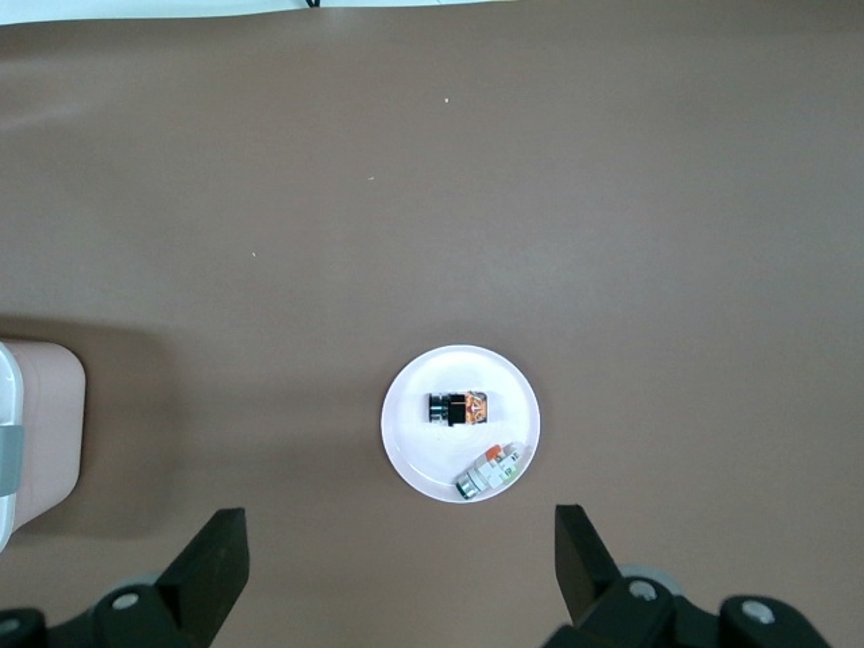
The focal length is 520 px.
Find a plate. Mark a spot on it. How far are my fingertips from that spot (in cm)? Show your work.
Where the fingertips would meet: at (400, 516), depth ≈ 16.4 cm
Plate: at (429, 452), depth ≈ 61.7 cm
Forward = object depth - fingertip depth = 61.7 - 16.4 = 45.3 cm
Right of the fingertips ≈ 0.5 cm
Down from the fingertips ≈ 9.0 cm
Straight-line distance = √(forward² + right² + down²) = √(45.3² + 0.5² + 9.0²) = 46.2 cm
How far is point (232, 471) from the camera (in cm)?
62.7
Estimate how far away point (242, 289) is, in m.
0.625
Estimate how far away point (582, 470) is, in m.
0.620
